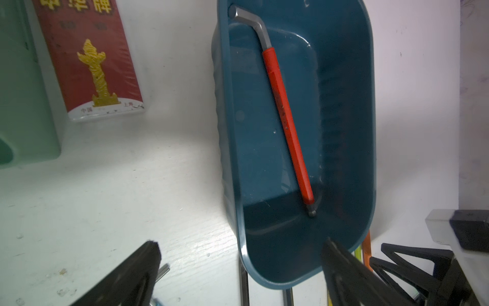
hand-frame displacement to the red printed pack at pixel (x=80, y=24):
Left by 11 centimeters / up by 11 centimeters / forward by 8 centimeters
